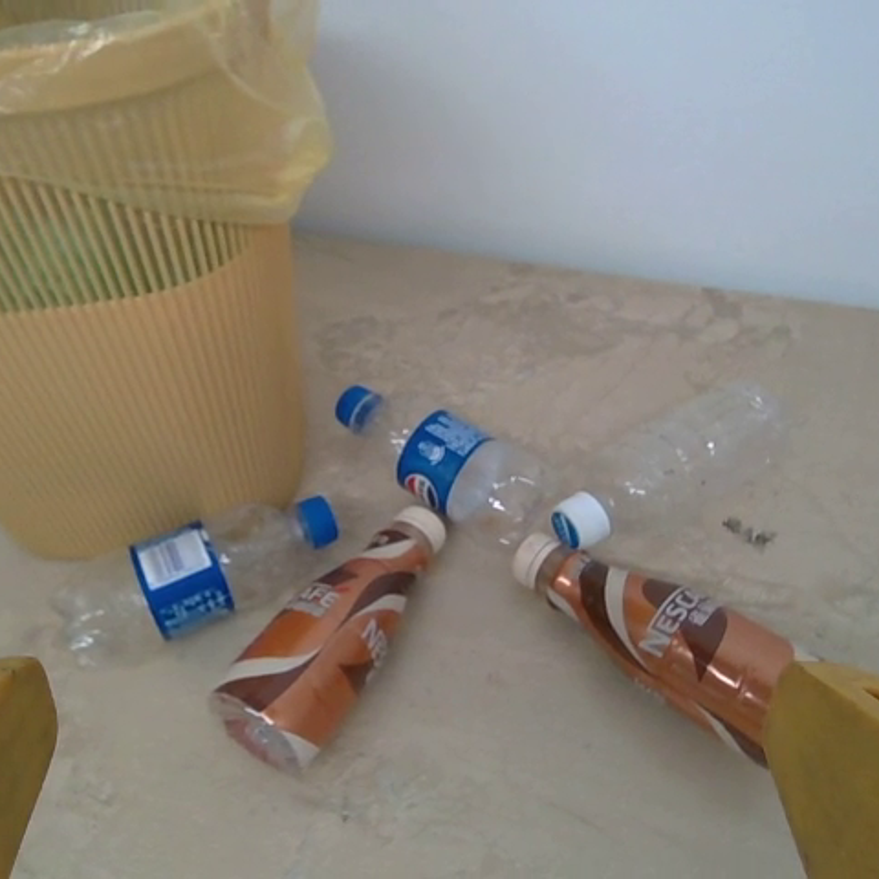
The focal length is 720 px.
Prompt: Suppose a coordinate system puts the brown bottle at column 326, row 649 at a higher x than the blue-labelled bottle at column 191, row 577. Toward which image side, right or left, does x increase?
Response: Right

Prompt: A pointer held at the brown bottle at column 326, row 649 should indicate the blue-labelled bottle at column 191, row 577. Which way in the image does it aim horizontally, right or left?
Response: Left

